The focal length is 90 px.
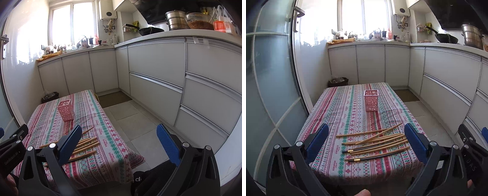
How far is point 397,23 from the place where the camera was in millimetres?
1313

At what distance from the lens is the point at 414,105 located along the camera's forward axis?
1.077 metres

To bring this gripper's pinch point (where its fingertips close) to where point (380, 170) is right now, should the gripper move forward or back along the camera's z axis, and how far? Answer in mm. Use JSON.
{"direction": "forward", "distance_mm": 99}

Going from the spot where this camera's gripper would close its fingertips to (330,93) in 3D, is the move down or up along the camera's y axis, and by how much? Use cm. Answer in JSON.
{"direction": "up", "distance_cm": 7.7}

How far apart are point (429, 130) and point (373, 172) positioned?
2.417 ft

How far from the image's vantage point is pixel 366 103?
491 mm

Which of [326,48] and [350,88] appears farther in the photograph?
[326,48]

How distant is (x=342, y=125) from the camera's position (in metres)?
0.429

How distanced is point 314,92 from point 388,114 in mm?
677

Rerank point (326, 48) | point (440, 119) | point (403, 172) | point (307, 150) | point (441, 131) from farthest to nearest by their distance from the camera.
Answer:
point (326, 48) → point (440, 119) → point (441, 131) → point (403, 172) → point (307, 150)

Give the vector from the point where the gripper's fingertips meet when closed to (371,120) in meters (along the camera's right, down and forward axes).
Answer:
(0.021, 0.072, 0.325)

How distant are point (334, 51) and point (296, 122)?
108.1cm

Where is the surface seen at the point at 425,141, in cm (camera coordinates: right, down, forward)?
(5.4, 4.0, 6.9)

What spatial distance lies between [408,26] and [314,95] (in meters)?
2.015

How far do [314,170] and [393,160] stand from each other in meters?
0.282

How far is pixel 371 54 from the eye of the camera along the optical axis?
1174mm

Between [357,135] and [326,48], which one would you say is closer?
[357,135]

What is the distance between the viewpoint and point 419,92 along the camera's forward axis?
110.3 centimetres

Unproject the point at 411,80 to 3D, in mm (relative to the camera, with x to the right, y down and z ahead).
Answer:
(669, -281, 1285)

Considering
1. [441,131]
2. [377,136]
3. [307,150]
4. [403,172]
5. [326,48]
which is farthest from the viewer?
[326,48]

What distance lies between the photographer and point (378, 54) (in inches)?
46.48

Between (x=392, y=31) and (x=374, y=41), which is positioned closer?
(x=374, y=41)

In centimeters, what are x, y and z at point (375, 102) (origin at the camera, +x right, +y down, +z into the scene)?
(4.2, 2.1, 48.7)

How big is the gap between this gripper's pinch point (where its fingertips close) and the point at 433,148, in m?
0.094

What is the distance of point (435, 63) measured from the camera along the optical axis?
27.30 inches

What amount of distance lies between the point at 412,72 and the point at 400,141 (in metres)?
1.182

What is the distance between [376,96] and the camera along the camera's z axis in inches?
18.36
